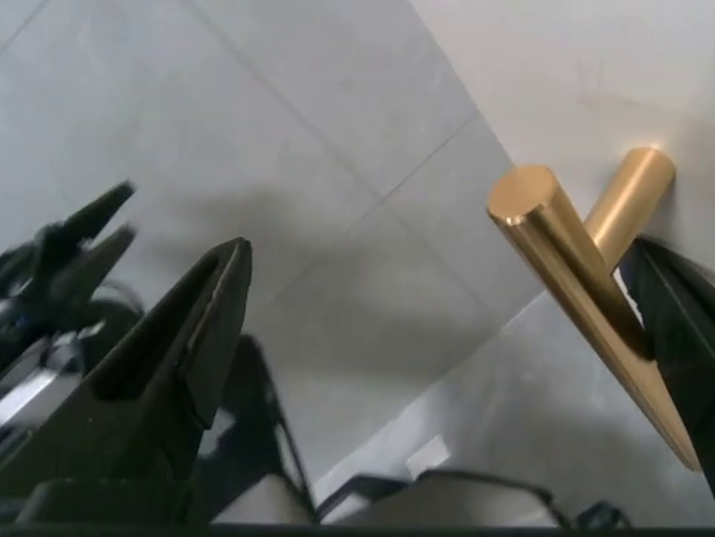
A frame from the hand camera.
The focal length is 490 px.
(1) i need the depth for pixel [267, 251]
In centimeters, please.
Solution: 67.2 cm.
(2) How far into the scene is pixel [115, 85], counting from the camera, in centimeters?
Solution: 50.7 cm.
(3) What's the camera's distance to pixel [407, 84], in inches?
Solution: 22.6 in.
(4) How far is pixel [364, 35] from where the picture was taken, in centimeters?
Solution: 53.2 cm.
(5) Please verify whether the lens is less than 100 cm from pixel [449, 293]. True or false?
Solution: True.
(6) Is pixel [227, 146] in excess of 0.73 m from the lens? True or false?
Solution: False.
